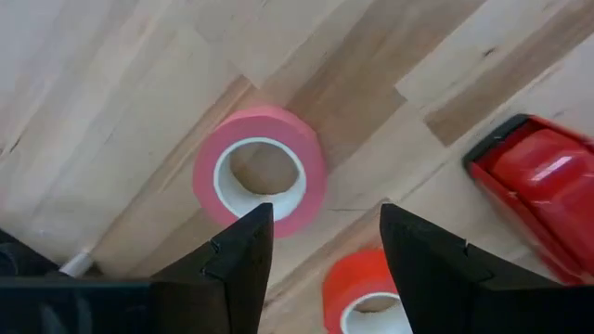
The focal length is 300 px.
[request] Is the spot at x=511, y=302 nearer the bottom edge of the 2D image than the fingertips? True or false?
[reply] True.
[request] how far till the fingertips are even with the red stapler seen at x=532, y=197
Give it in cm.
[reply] 1.2 cm more.
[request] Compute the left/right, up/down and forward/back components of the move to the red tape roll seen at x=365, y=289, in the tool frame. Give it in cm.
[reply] Move 2.5 cm right, 6.0 cm down and 3.2 cm forward.
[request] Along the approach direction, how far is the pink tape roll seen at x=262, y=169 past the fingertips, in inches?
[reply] 2.2 in or so.
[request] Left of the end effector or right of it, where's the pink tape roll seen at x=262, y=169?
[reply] That's left.
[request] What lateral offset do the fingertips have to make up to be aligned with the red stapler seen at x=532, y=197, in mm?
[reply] Around 83 mm right.
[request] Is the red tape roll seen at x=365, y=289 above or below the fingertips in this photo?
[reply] The red tape roll seen at x=365, y=289 appears below the fingertips in the photo.
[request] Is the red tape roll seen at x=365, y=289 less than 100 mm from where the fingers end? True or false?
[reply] True.
